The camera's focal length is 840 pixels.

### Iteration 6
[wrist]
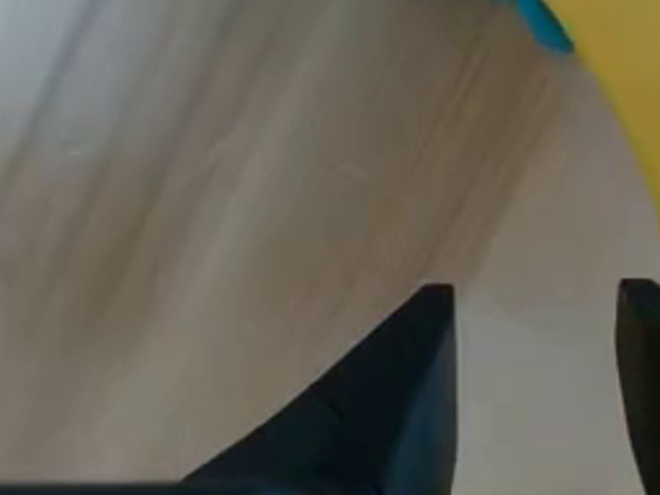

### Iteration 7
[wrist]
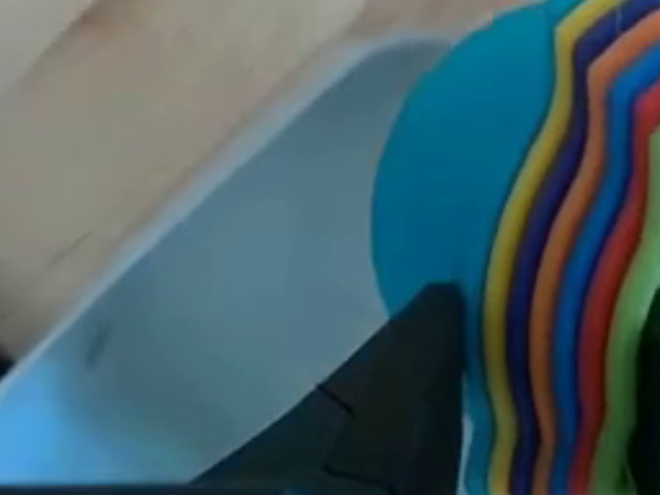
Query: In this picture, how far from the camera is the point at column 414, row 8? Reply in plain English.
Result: In camera coordinates, the point at column 414, row 8 has a depth of 219 mm.
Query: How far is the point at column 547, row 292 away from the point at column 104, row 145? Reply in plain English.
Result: Measured point to point, the point at column 547, row 292 and the point at column 104, row 145 are 157 mm apart.
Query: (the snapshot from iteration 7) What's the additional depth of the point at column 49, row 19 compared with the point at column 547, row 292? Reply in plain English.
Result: Measured from the camera, the point at column 49, row 19 sits behind the point at column 547, row 292 by 118 mm.
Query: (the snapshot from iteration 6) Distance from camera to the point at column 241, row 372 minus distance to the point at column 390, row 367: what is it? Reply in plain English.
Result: The depth gap between the point at column 390, row 367 and the farther point at column 241, row 372 is 71 mm.
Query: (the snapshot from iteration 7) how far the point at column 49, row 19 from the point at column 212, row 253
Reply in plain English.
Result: The vector from the point at column 49, row 19 to the point at column 212, row 253 has a length of 72 mm.
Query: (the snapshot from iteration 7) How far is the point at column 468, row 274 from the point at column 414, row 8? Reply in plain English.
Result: From the point at column 468, row 274 to the point at column 414, row 8 it is 132 mm.
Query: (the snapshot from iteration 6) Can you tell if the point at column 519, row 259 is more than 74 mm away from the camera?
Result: Yes
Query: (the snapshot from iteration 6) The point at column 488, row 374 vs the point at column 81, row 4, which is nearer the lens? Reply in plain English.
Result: Looking at the point at column 488, row 374 and the point at column 81, row 4, what sits nearer the lens is the point at column 81, row 4.
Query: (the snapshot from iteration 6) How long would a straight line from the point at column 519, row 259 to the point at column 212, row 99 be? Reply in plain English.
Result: The Euclidean distance from the point at column 519, row 259 to the point at column 212, row 99 measures 61 mm.
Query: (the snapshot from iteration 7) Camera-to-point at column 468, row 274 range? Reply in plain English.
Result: The photo places the point at column 468, row 274 at a depth of 106 mm.
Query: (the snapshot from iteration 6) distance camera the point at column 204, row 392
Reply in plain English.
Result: The point at column 204, row 392 appears at a camera distance of 152 mm.
